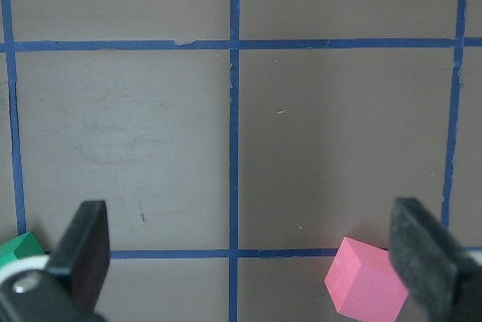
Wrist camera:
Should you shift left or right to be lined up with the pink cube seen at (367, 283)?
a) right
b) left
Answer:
a
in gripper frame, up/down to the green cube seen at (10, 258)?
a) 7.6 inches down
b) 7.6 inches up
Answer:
a
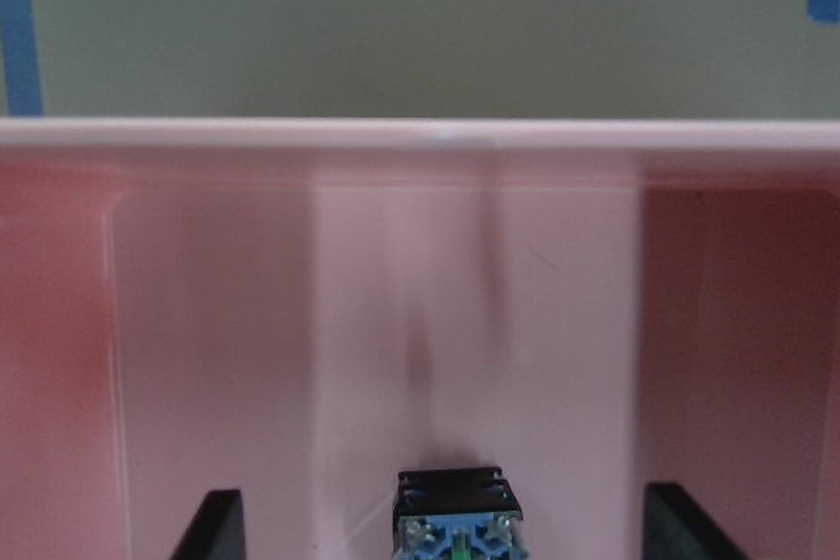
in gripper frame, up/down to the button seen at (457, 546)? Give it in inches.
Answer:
0.7 inches down
